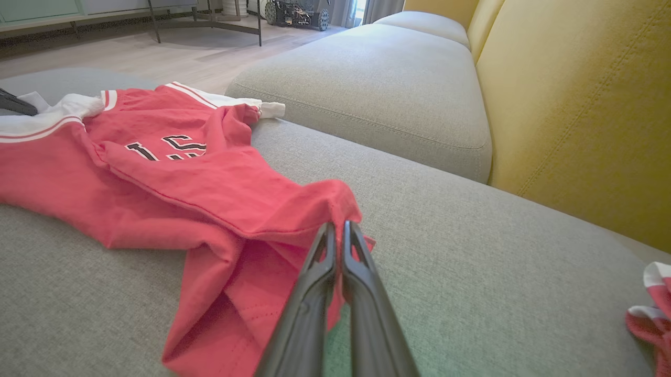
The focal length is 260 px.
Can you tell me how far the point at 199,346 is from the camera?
0.115m

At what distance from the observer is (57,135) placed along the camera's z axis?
0.197m

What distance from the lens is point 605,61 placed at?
0.285 meters

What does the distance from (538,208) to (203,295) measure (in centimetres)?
31.8

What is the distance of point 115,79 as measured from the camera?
37.5 centimetres

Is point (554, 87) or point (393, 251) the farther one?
point (554, 87)

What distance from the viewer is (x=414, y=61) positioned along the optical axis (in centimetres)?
68.3

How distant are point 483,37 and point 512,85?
91.1 cm

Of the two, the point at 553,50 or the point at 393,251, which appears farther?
the point at 553,50

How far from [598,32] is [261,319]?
482mm

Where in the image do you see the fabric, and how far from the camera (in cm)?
(236, 209), 13.2 cm

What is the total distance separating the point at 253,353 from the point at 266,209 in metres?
0.066

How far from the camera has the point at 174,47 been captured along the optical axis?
1716mm

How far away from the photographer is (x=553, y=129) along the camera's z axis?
350 mm

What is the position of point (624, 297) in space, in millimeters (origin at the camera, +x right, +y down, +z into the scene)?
(221, 68, 185)

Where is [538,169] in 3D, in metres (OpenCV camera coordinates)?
(0.301, -0.060, 0.378)

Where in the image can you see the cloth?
(650, 314)

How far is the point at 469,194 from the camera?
0.263 meters
